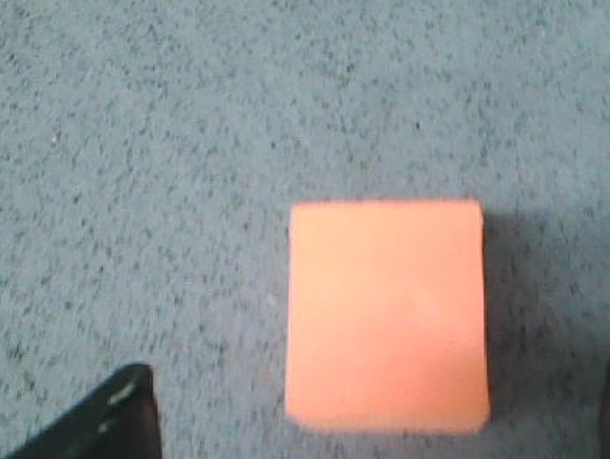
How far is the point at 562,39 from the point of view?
1.053 ft

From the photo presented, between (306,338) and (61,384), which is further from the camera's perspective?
(61,384)

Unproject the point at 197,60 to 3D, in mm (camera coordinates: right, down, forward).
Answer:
(-47, -74, 339)

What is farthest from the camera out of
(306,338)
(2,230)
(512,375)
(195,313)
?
(2,230)

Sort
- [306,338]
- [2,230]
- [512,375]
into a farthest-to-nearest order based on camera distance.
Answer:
[2,230] > [512,375] > [306,338]

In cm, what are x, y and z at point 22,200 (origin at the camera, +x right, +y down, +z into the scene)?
(-11.3, -1.2, 32.4)

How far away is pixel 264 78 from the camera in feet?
1.087

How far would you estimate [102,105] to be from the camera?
1.101 feet

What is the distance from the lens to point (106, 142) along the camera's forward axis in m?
0.329

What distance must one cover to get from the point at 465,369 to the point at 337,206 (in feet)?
0.207

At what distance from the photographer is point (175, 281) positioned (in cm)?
30.4

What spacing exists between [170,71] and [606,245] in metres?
0.195

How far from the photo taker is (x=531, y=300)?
284 mm

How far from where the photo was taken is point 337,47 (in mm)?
333

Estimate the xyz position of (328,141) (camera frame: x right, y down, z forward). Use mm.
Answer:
(10, -37, 318)

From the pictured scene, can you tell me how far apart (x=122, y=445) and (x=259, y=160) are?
0.739 feet

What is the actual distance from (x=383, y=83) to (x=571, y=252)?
0.105 meters

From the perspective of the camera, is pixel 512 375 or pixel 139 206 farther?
pixel 139 206

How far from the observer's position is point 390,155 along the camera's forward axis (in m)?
0.312

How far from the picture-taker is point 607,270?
0.933 ft

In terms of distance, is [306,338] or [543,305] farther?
[543,305]

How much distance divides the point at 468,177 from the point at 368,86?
0.193ft

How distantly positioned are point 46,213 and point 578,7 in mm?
240
